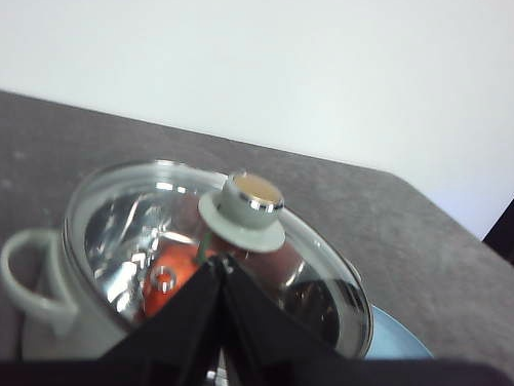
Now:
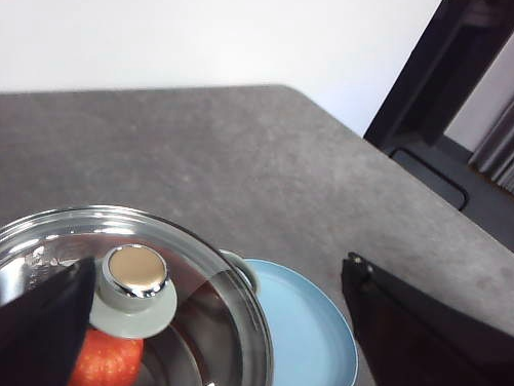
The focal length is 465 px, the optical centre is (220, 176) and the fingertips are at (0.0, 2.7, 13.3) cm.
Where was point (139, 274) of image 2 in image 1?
[257, 191]
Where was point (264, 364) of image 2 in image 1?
[363, 332]
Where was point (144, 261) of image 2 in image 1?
[262, 186]
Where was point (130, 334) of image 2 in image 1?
[242, 243]
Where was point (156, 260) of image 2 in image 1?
[273, 190]
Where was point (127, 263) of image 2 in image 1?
[249, 183]
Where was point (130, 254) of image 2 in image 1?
[251, 180]
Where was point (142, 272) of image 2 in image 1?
[260, 191]
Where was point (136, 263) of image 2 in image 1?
[256, 185]
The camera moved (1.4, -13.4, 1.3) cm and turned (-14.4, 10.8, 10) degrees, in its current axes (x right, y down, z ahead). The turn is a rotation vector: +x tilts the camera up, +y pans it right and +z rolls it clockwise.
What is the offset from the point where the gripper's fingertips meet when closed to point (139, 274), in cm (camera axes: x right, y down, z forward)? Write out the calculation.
Same point in image 1: (257, 191)
Lens distortion: small
Without the rotation = (257, 191) rotated by (14.4, -10.8, -10) degrees = (161, 74)
Parallax in y = 74 - 274 = -200 px
Pixels from centre = 74 - 176 = -102 px
Depth = (focal length * move down - pixels from centre * move ahead) / parallax = (465 * (-13.4) - (-102) * 1.3) / (-200) = (-6231 - (-132.6)) / (-200) = -6098.4 / (-200) = 30.5 cm
Right of the camera = (x - centre x) * depth / focal length = (139 - 220) * 30.5 / 465 = -5.3 cm
Down from the camera = (y - centre y) * depth / focal length = (274 - 176) * 30.5 / 465 = 6.4 cm
Offset = (right, down, depth) - fingertips = (-5.3, 6.4, 30.5) - (0.0, 2.7, 13.3) = (-5.3, 3.7, 17.2) cm
If I closed now, would that point be between the fingertips? no
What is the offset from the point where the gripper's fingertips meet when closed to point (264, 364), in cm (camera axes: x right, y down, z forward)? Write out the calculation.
Same point in image 1: (363, 332)
Lens distortion: small
Without the rotation = (363, 332) rotated by (14.4, -10.8, -10) degrees = (280, 189)
Parallax in y = 189 - 364 = -175 px
Pixels from centre = 189 - 176 = 13 px
Depth = (focal length * move down - pixels from centre * move ahead) / parallax = (465 * (-13.4) - 13 * 1.3) / (-175) = (-6231 - 16.9) / (-175) = -6247.9 / (-175) = 35.7 cm
Right of the camera = (x - centre x) * depth / focal length = (264 - 220) * 35.7 / 465 = 3.4 cm
Down from the camera = (y - centre y) * depth / focal length = (364 - 176) * 35.7 / 465 = 14.4 cm
Offset = (right, down, depth) - fingertips = (3.4, 14.4, 35.7) - (0.0, 2.7, 13.3) = (3.4, 11.7, 22.4) cm
If I closed now, would that point be between the fingertips? no
